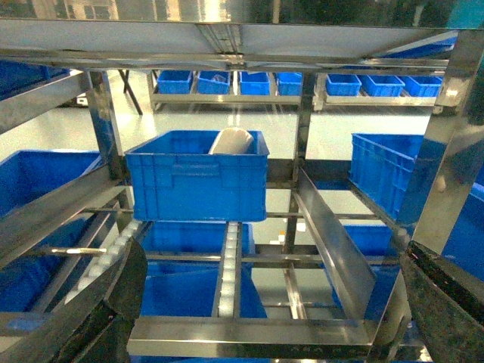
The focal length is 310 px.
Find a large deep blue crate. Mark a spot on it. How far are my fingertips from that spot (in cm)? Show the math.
Where the fingertips would meet: pixel (276, 257), depth ≈ 10.0 cm
Large deep blue crate: pixel (182, 183), depth ≈ 68.1 cm
Ahead = object depth − fingertip depth = 68.1 − 10.0 = 58.1 cm
Right of the fingertips ≈ -15.8 cm
Down from the fingertips ≈ -3.4 cm
Distance = √(ahead² + right² + down²) = √(58.1² + (-15.8)² + (-3.4)²) = 60.3 cm
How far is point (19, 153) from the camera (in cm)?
112.9
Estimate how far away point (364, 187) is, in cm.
95.1
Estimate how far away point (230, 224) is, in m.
0.739
